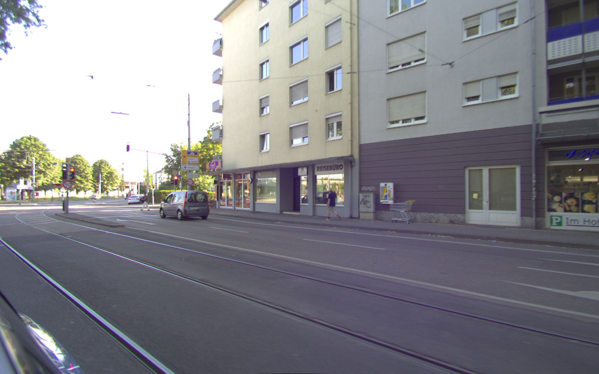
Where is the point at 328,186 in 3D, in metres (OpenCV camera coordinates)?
(1.99, 0.04, 18.61)

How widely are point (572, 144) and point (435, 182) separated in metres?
4.77

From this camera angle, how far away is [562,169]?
11284 mm

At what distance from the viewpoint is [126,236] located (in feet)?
39.7

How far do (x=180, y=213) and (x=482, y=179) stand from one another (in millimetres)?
15547

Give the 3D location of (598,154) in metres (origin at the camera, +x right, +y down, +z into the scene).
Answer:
(11.14, -1.13, 11.42)

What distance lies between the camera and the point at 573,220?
11.1m

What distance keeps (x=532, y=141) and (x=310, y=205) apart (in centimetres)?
1441

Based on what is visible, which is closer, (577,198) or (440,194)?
(577,198)

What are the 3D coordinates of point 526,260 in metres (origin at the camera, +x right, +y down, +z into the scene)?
(5.85, 1.82, 7.86)

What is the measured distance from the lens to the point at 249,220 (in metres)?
20.1

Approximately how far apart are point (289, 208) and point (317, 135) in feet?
19.6

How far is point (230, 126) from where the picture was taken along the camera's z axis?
27.7 meters

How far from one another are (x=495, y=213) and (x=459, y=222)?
1.38m

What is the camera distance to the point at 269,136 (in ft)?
75.5

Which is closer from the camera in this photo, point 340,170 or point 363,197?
point 363,197

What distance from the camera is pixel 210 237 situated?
12160 millimetres

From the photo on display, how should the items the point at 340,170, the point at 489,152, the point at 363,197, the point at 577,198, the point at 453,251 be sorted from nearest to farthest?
the point at 453,251 → the point at 577,198 → the point at 489,152 → the point at 363,197 → the point at 340,170

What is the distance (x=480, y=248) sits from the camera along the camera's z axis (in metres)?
9.79

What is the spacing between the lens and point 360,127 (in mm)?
16680

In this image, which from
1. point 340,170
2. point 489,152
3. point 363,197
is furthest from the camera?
point 340,170

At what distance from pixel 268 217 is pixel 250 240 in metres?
10.8

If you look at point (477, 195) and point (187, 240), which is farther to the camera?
point (477, 195)
